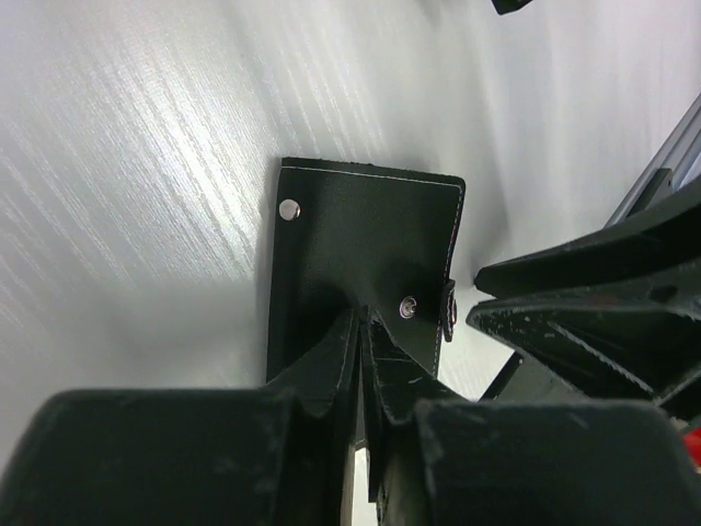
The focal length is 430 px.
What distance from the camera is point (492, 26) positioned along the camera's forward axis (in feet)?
0.655

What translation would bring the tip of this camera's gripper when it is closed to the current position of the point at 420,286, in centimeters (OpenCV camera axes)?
(2.4, -1.0, 1.8)

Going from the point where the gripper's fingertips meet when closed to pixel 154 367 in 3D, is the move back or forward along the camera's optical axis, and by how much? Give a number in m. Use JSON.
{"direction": "back", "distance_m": 0.029}

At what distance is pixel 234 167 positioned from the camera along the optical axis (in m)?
0.126

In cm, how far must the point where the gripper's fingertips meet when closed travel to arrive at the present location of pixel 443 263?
4.6

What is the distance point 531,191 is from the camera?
0.253 metres

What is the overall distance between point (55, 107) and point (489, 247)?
0.197 meters

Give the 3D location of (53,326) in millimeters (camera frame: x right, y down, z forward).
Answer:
(-73, 15, 102)

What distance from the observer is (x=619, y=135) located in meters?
0.335

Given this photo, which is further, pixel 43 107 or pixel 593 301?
pixel 593 301

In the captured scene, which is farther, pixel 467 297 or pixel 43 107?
pixel 467 297

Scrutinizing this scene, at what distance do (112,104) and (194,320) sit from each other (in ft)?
0.200

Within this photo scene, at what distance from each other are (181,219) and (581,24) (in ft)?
0.884

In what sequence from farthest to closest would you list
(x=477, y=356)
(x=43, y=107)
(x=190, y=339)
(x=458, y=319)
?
(x=477, y=356) > (x=458, y=319) > (x=190, y=339) > (x=43, y=107)

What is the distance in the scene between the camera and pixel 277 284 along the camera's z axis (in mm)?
135

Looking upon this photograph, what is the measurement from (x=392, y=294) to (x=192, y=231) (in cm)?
7.4

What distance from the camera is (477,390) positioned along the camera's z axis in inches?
9.88

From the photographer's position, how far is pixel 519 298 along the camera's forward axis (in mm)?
193

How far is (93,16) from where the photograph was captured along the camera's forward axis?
0.097 metres

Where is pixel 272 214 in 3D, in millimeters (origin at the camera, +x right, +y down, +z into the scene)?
(-27, -16, 137)

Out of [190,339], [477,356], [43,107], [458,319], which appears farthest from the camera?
[477,356]

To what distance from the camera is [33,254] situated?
9.7 cm

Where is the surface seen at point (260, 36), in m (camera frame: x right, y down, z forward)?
(-0.028, -0.066, 0.124)

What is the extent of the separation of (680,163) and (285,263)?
0.492m

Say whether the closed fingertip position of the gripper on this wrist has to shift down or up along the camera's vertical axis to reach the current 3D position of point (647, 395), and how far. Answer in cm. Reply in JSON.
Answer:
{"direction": "down", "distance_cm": 3.4}

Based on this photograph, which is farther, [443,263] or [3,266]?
[443,263]

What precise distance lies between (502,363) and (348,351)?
7.47 inches
